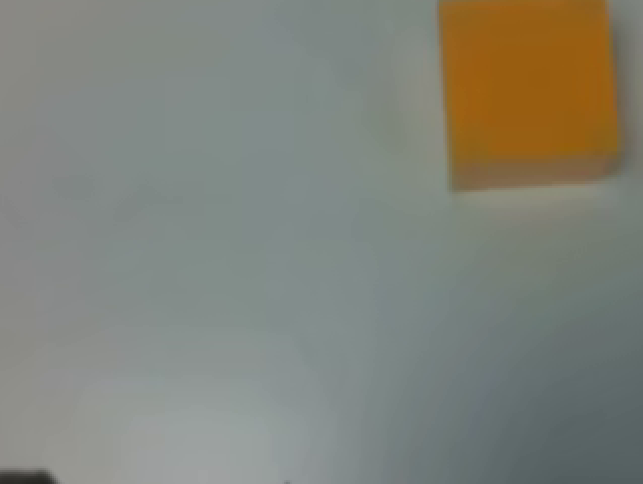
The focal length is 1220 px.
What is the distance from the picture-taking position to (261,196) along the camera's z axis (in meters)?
0.33

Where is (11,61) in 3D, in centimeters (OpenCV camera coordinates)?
(-8.3, -4.9, 34.1)

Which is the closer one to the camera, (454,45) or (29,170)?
(454,45)

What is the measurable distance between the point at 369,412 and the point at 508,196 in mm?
68

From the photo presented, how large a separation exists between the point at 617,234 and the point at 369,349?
0.07 metres

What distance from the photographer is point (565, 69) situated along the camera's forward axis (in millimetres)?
287

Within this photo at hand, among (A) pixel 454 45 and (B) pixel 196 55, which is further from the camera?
(B) pixel 196 55

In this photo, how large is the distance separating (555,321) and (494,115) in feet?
0.21

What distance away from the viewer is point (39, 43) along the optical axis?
1.118 ft

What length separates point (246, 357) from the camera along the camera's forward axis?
1.067ft

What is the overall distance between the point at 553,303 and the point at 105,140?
127 millimetres

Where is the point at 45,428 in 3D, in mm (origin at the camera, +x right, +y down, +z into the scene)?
(-71, 48, 329)

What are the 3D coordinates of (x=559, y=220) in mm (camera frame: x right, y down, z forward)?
(63, -6, 322)

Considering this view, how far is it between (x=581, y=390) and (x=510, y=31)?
0.10 metres

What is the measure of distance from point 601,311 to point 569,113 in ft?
0.20

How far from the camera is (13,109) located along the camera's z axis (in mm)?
339

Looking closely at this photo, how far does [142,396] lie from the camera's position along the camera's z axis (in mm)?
327

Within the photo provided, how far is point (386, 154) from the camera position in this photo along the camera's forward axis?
328 millimetres

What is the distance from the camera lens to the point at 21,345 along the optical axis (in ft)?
1.09

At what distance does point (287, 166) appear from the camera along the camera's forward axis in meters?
0.33
